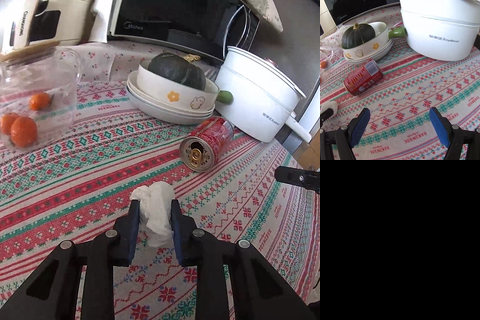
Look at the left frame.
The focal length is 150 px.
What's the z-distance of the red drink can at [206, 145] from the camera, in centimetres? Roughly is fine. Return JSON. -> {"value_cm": 16}
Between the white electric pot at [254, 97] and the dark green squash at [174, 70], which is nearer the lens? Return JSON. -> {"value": "dark green squash"}
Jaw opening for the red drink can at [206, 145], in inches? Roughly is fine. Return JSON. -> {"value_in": 2}
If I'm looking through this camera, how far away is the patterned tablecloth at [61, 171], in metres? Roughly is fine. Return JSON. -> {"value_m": 0.14}
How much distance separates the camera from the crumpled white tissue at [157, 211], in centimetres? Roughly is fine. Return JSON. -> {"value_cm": 11}
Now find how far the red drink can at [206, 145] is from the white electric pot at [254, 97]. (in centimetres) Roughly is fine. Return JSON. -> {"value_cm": 20}
